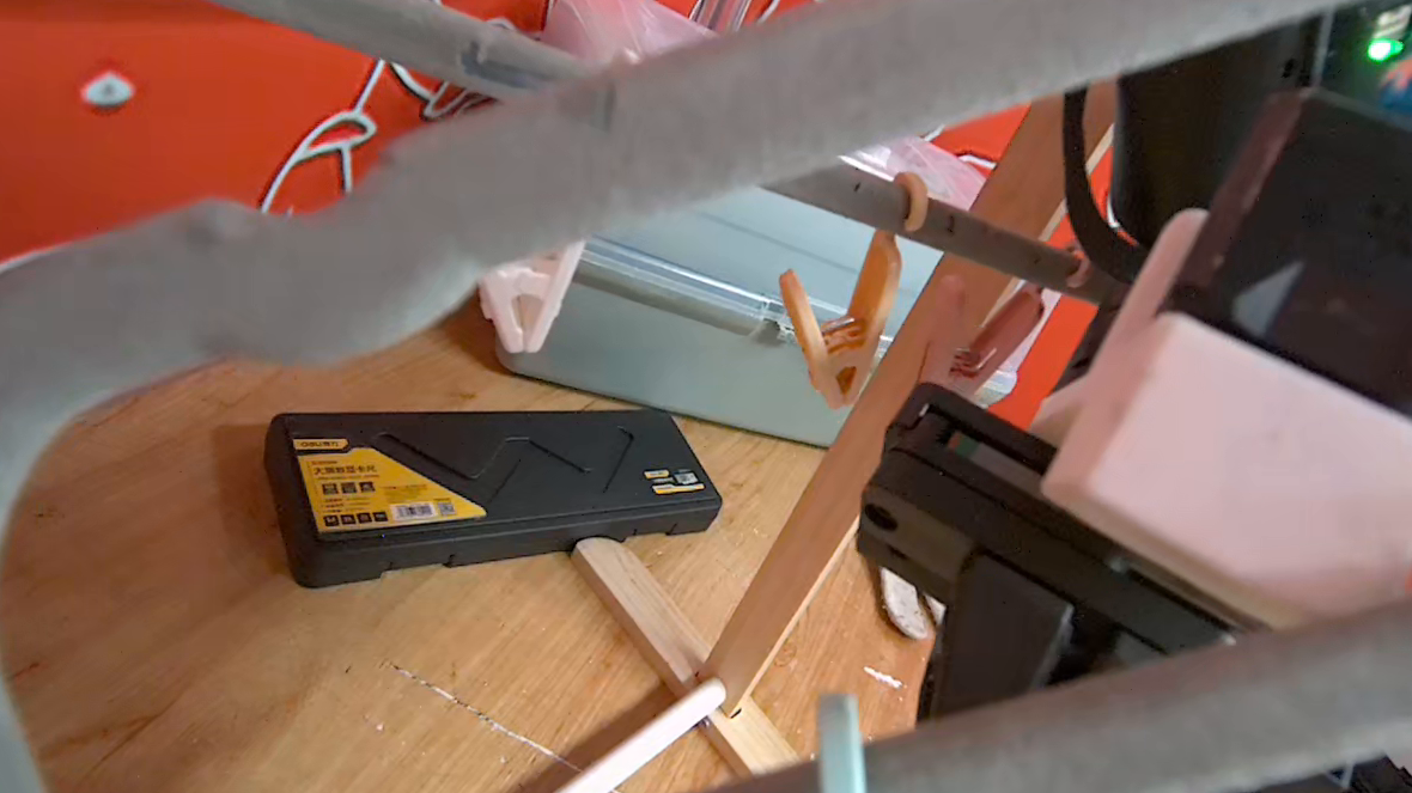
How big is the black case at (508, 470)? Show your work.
Actual size ~ 24.7 cm
Edges: (276, 505), (689, 443)
Size in the image = sqrt((689 - 276)**2 + (505 - 443)**2) = 418 px
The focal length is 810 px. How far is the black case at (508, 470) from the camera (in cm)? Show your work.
Distance from the camera = focal length * actual size / size in the image = 810 * 24.7 / 418 = 47.9 cm
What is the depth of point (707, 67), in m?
0.06
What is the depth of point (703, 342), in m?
0.56
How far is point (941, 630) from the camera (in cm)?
14.8
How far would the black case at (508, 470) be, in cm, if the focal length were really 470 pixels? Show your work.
Distance from the camera = focal length * actual size / size in the image = 470 * 24.7 / 418 = 27.8 cm
